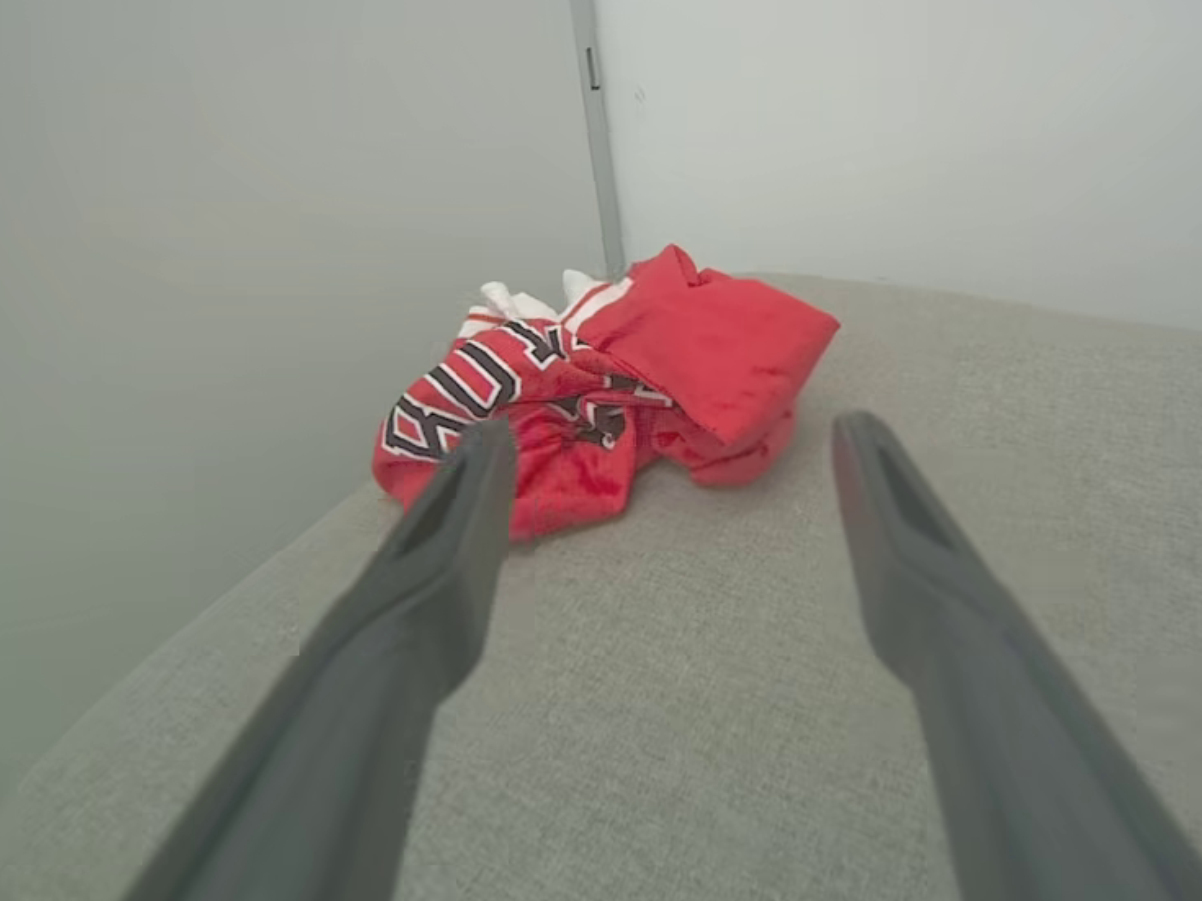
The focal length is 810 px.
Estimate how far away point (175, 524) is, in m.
0.51
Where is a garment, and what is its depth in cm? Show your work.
Pixel: (604, 385)
Opposite edges: (376, 439), (827, 346)
Span in pixels = √((827 − 376)² + (439 − 346)²) = 460 px
Actual span ≈ 19.6 cm
Depth = focal length × actual span / span in pixels = 810 × 19.6 / 460 = 34.5 cm
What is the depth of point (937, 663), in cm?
7.4
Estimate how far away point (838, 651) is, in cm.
25.8
